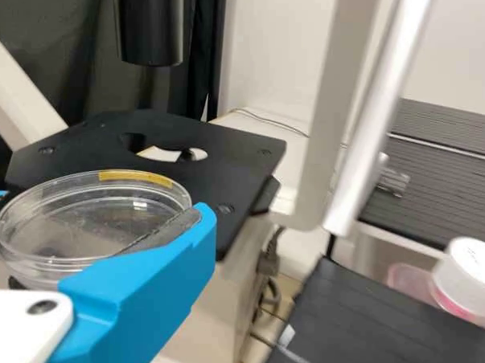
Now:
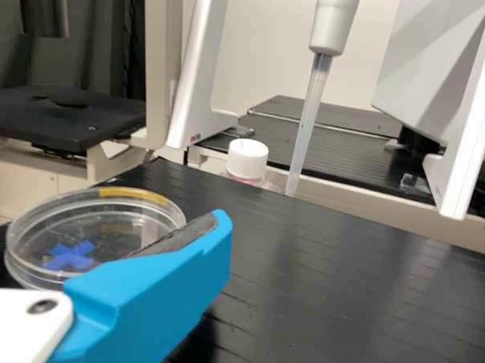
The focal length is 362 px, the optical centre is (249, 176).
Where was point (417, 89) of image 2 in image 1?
out of view
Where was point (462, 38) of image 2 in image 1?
out of view
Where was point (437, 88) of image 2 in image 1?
out of view
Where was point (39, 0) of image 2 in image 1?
[151, 17]
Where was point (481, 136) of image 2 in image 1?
out of view
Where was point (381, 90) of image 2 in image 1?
out of view
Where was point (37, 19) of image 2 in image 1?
[146, 44]
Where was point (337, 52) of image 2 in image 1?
out of view
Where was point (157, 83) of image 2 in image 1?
[327, 150]
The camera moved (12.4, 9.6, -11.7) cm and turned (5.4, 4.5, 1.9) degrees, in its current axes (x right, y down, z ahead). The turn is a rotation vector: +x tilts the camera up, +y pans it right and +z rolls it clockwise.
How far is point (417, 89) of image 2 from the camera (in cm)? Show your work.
Same point in image 1: out of view, so can't triangulate
Depth by eye ≈ 48.3 cm
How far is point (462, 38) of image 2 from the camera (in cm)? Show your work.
Same point in image 1: out of view, so can't triangulate
Depth by eye ≈ 39.9 cm
